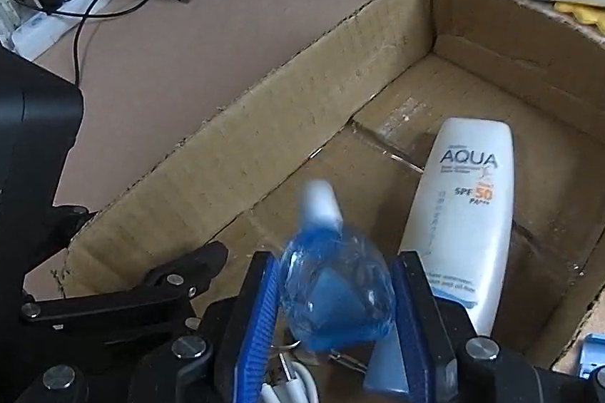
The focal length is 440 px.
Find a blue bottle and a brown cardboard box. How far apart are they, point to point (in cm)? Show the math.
Blue bottle: at (337, 297), depth ~ 11.0 cm
Brown cardboard box: at (357, 110), depth ~ 26.4 cm
Offset in the image plane ~ 6.3 cm
Depth offset = 26.4 - 11.0 = 15.4 cm
Total distance = sqrt(offset in the image plane**2 + depth offset**2) = sqrt(6.3**2 + 15.4**2) = 16.6 cm
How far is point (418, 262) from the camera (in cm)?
10.9
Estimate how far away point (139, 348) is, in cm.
12.5
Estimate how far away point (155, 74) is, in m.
0.33
